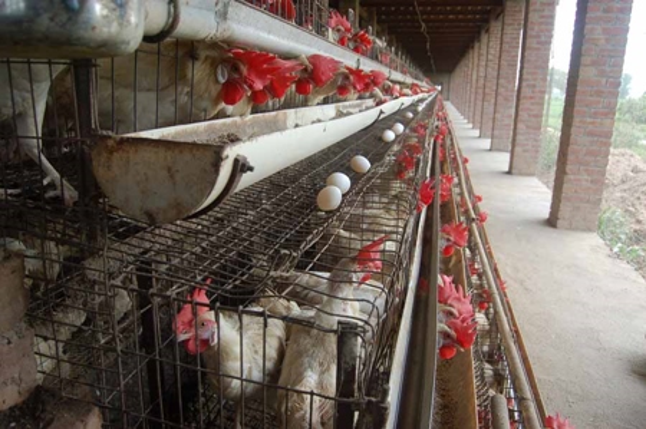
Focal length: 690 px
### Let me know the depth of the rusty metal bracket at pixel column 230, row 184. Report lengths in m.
1.04 meters

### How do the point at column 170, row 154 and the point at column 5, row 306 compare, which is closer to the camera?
the point at column 170, row 154

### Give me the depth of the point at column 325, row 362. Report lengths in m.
1.41 meters

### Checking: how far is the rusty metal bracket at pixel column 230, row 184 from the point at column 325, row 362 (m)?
0.52 meters

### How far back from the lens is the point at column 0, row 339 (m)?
1.23 meters

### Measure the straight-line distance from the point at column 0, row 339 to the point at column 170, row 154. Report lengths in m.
0.52 meters

